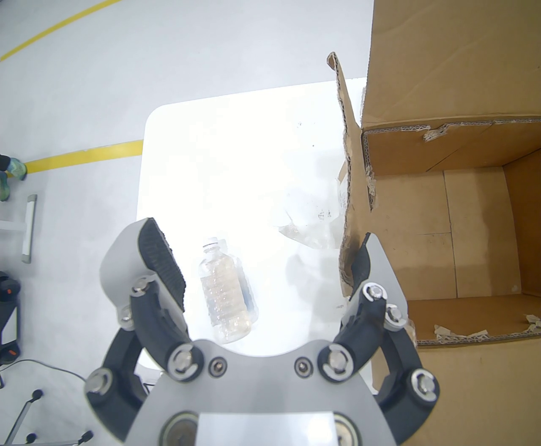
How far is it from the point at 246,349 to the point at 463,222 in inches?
17.64

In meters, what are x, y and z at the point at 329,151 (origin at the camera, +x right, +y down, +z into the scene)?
(0.129, -0.143, 0.391)

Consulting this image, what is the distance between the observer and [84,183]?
1.272m

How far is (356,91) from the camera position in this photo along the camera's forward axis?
0.394m

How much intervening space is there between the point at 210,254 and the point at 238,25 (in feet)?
4.988

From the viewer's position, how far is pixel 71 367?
1.135 meters

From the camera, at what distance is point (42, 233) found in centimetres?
129.4

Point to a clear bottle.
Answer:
(225,291)

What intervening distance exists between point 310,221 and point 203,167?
0.257 m

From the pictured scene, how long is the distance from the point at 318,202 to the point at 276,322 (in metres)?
0.238

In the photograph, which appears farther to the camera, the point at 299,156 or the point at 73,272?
the point at 73,272

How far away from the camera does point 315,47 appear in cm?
107.8

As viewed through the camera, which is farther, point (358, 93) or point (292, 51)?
point (292, 51)

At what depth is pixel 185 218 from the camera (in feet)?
1.408

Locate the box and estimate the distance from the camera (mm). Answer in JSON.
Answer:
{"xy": [422, 146], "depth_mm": 256}

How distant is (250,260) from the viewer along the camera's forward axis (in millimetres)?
393

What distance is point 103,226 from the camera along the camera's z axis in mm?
1208

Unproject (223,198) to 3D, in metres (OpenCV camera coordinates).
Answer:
(-0.084, -0.055, 0.419)

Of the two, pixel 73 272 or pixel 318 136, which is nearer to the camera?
pixel 318 136
